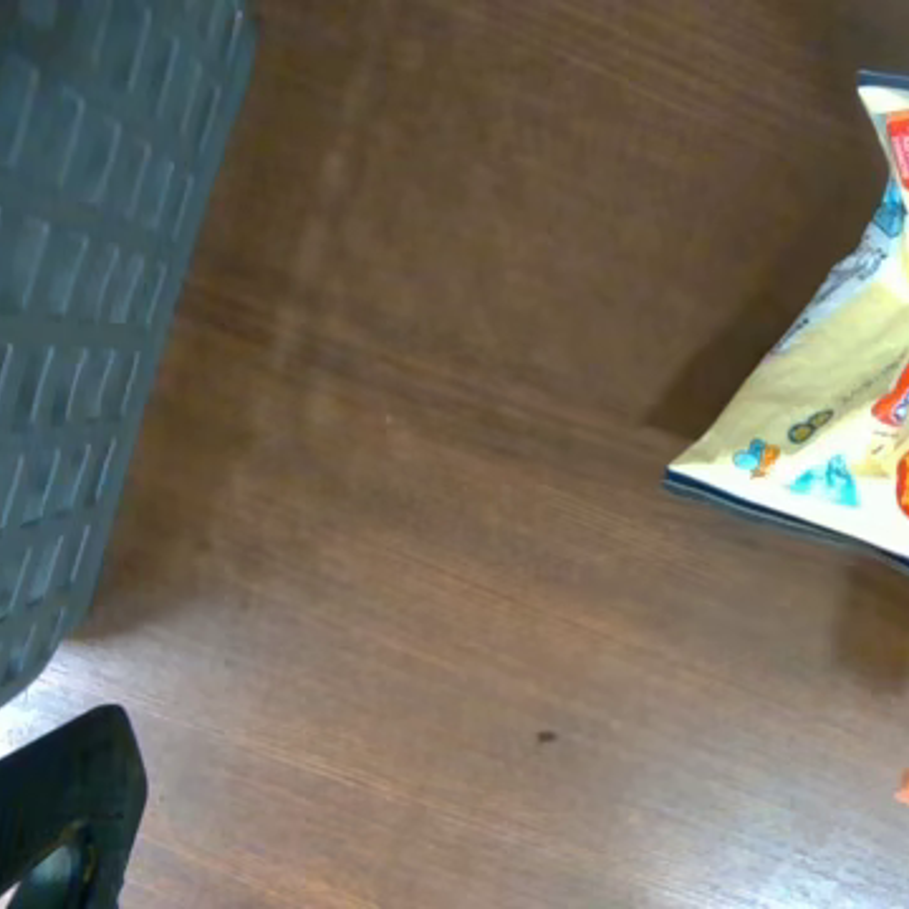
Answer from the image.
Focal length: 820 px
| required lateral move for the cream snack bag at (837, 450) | right |
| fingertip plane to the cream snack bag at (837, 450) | 8 inches |
